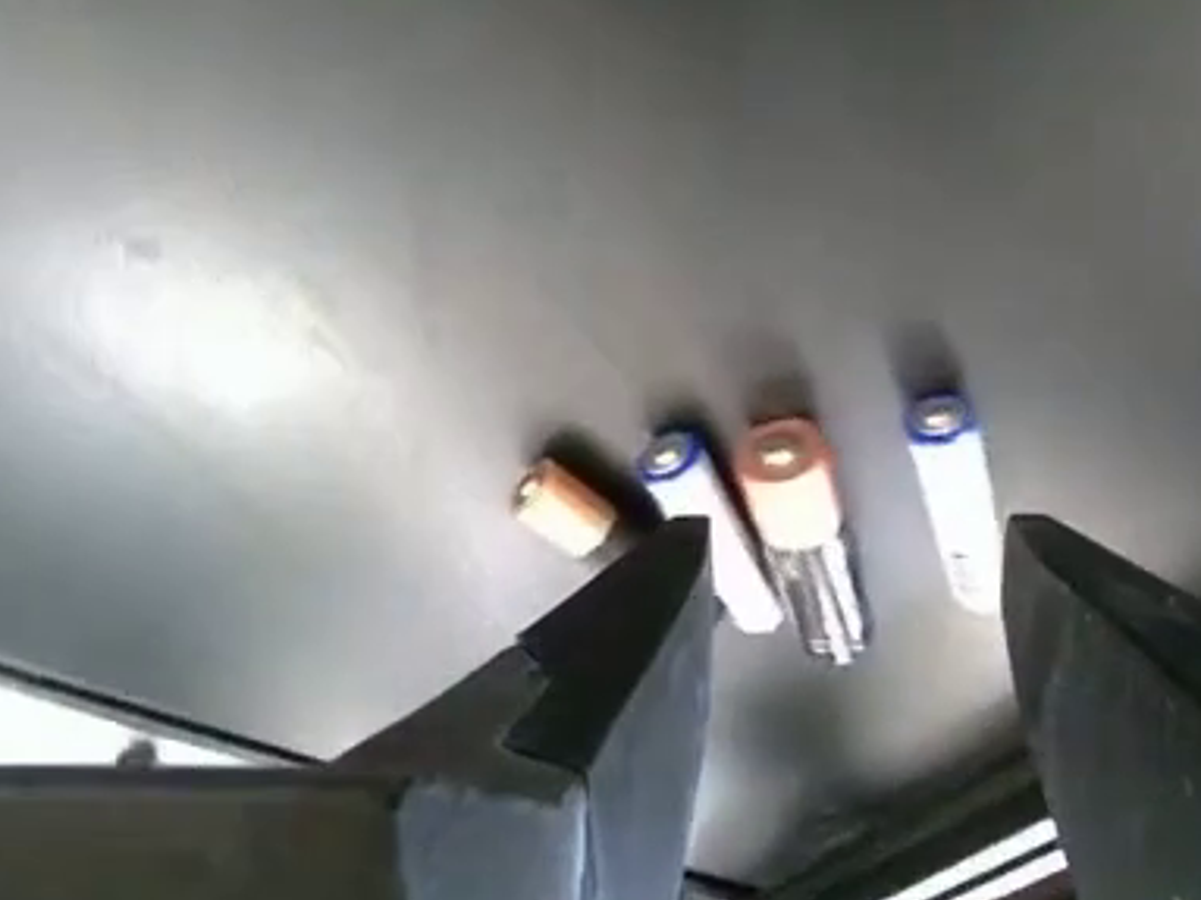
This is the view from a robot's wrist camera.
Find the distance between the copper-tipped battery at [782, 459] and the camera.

0.153 m.

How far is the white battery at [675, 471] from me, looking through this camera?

0.152 m.

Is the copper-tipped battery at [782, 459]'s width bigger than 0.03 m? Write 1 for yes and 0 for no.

0

